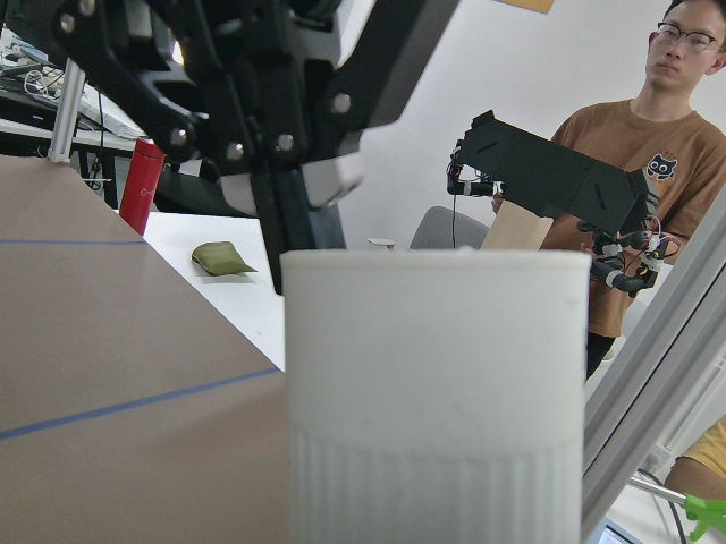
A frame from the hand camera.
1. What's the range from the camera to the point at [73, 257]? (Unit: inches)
32.7 inches
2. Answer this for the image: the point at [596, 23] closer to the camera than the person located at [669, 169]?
no
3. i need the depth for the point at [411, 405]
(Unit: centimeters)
11.4 centimeters
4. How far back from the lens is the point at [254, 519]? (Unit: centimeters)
51.0 centimeters
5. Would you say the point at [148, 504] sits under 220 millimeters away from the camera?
no
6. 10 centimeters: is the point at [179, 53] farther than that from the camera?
yes
